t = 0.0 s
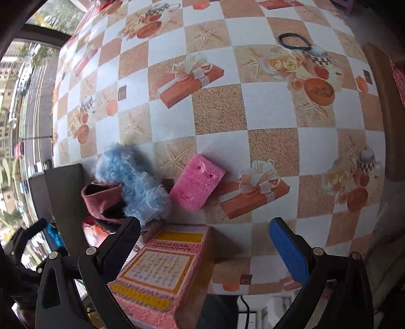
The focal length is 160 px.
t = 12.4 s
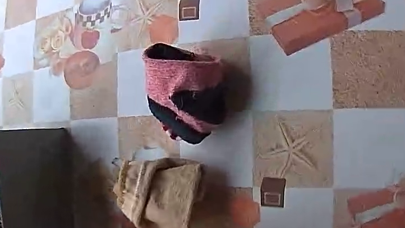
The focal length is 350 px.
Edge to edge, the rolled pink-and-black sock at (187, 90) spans 2.5 inches.
